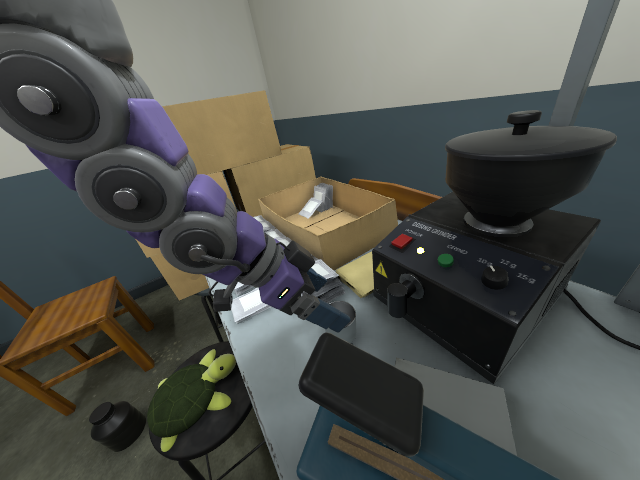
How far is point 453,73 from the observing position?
78.1 cm

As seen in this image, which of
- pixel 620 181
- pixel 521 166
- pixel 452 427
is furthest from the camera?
pixel 620 181

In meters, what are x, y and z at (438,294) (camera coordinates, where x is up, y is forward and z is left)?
(-0.079, 0.331, -0.172)

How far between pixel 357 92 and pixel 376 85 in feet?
0.428

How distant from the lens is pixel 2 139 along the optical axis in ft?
4.079

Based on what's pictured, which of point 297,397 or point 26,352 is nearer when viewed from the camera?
point 297,397

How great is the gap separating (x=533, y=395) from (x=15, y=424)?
7.006 ft

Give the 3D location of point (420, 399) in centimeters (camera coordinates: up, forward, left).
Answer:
(-10.8, 15.4, -6.8)

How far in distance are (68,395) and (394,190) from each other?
1.962 m

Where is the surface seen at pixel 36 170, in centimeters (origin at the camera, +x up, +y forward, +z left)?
(41.1, 134.8, 167.6)

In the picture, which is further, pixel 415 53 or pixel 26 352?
pixel 26 352

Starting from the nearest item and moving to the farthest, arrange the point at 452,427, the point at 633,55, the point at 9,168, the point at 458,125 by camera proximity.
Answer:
the point at 452,427
the point at 633,55
the point at 458,125
the point at 9,168

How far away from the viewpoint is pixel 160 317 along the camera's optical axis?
1641 millimetres

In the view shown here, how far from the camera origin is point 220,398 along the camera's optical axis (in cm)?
64.8

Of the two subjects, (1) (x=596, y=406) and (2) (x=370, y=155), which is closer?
(1) (x=596, y=406)

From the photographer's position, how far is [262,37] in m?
1.642

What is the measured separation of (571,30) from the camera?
1.802 ft

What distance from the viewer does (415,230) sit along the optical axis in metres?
0.413

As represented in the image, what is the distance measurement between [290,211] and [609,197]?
93.9 centimetres

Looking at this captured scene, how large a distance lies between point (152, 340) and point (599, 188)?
7.128ft

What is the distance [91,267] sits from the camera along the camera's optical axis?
1.650m

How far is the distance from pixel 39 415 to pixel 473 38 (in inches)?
97.95

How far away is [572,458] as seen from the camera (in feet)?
0.824
